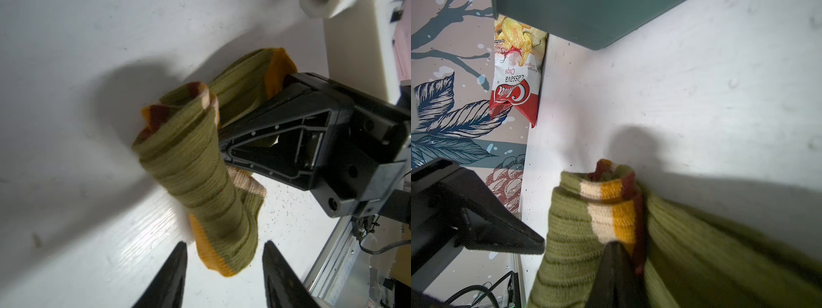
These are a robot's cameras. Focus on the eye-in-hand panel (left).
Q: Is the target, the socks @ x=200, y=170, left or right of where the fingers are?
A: Left
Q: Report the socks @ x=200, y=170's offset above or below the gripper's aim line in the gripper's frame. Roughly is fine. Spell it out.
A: Four centimetres up
